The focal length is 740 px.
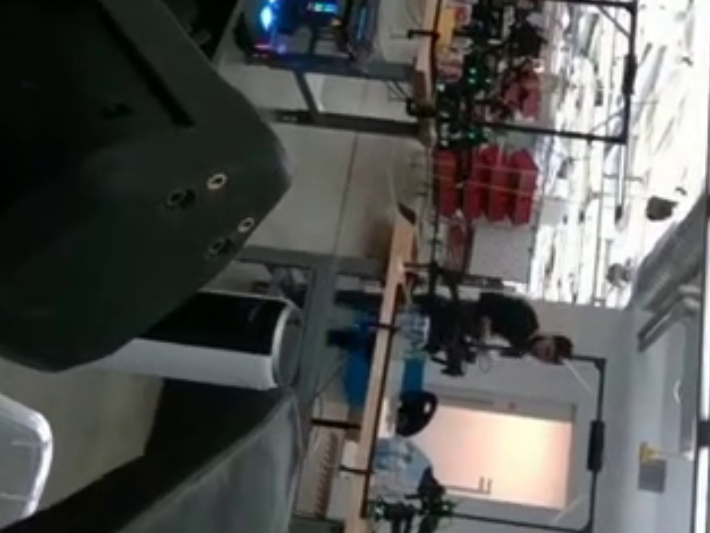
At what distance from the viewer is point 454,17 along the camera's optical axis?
360.9 centimetres

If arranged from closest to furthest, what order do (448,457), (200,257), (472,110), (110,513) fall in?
(110,513) < (200,257) < (472,110) < (448,457)

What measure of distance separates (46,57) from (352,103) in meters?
3.73

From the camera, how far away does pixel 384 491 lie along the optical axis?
320.4 centimetres

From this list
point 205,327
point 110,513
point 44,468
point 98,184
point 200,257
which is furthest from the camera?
point 205,327

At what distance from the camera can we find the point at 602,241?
5.06 meters

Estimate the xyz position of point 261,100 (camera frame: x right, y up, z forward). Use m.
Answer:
(-0.418, 0.770, 3.567)

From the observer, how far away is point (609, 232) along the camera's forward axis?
5.07 meters

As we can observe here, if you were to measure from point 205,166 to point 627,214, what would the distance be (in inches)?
207.34

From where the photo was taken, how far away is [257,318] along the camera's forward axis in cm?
128.0

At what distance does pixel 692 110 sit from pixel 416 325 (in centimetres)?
284.9

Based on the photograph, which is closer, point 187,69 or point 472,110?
point 187,69

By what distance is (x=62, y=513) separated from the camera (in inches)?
2.81

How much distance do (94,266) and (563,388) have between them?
487.0 cm

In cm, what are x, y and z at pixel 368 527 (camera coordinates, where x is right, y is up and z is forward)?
(6.2, -109.4, 306.4)

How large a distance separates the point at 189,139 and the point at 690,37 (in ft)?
17.87

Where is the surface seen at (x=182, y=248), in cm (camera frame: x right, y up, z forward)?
(-3.9, 0.4, 17.9)

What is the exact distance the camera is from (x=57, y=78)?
17.1 cm

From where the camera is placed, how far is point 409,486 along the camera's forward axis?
10.888 feet

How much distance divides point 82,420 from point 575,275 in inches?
141.26

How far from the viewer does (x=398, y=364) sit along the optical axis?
3.35m

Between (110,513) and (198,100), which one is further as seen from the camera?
(198,100)

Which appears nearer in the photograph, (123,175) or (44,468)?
(123,175)
